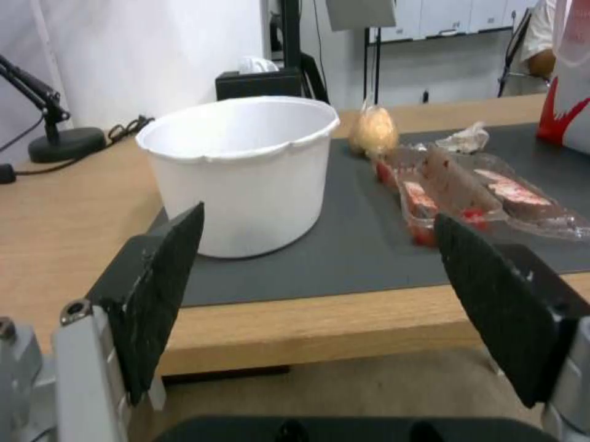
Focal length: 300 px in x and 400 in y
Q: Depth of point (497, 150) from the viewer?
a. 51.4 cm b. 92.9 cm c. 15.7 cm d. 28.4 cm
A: a
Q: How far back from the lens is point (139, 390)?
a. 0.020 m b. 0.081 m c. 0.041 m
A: b
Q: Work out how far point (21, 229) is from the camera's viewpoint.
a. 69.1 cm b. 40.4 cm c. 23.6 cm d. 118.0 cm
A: b
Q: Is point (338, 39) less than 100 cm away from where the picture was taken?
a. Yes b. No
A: b
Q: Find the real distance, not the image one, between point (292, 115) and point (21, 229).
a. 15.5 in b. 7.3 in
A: a
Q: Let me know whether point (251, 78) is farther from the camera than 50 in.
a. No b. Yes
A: a
